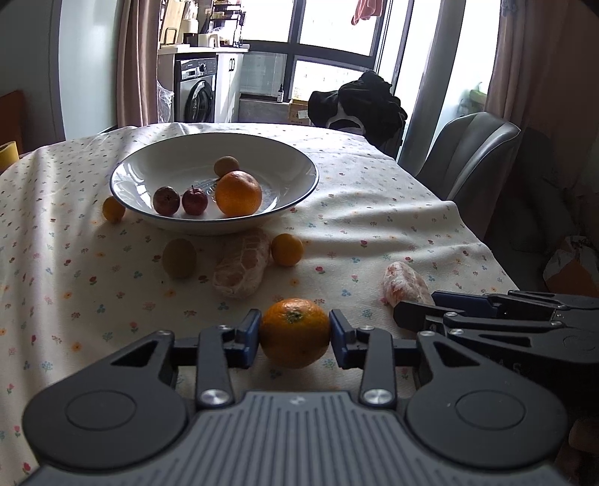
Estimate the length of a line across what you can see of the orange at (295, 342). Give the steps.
Physical span ≈ 3.6 cm
Edges: (295, 298), (295, 369)
Span in pixels = 369 − 298 = 71 px
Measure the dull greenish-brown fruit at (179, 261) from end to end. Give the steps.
Physical span ≈ 3.0 cm
Edges: (179, 238), (179, 280)
Span in pixels = 280 − 238 = 42 px
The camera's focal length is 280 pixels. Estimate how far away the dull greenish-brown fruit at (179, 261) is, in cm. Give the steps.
Depth = focal length × physical span ÷ span in pixels = 280 × 3.0 ÷ 42 = 20.0 cm
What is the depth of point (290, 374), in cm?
14.9
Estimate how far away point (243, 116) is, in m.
2.656
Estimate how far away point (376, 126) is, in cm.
111.4
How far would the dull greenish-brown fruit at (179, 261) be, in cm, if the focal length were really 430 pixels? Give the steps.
Depth = focal length × physical span ÷ span in pixels = 430 × 3.0 ÷ 42 = 30.7 cm
